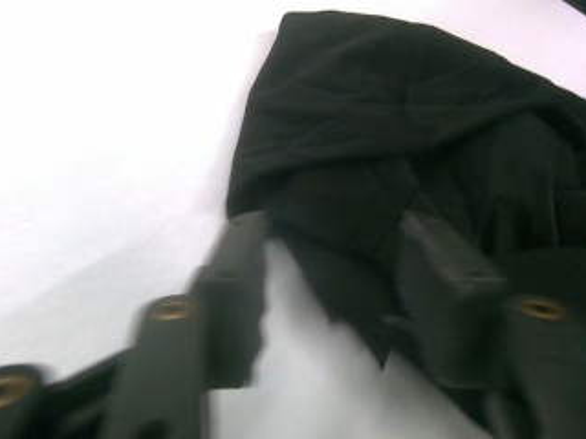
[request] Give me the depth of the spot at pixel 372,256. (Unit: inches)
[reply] 6 in
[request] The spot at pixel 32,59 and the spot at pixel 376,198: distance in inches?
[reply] 6 in
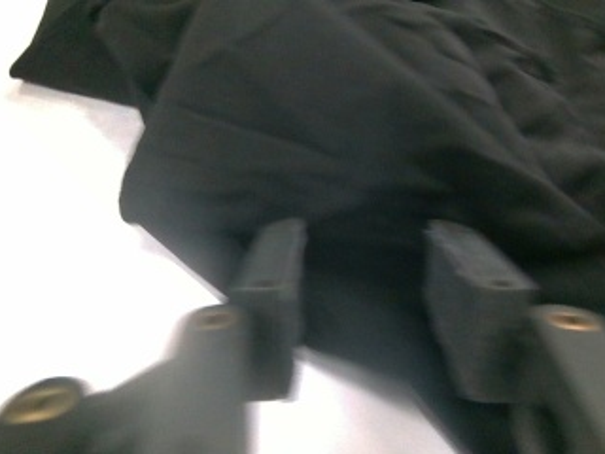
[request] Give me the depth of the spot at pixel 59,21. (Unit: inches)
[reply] 7 in
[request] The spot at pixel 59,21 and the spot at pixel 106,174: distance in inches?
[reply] 3 in
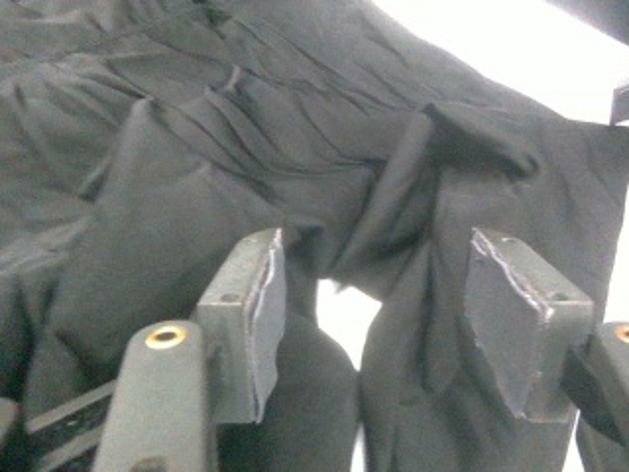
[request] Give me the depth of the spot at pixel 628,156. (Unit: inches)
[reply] 7 in
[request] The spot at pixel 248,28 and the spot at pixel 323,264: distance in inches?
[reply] 6 in
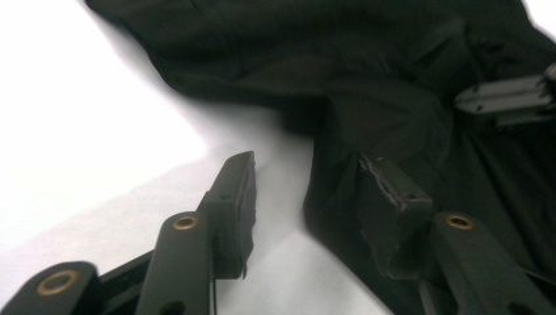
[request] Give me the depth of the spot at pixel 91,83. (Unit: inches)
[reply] 5 in
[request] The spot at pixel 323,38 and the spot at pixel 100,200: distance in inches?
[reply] 6 in
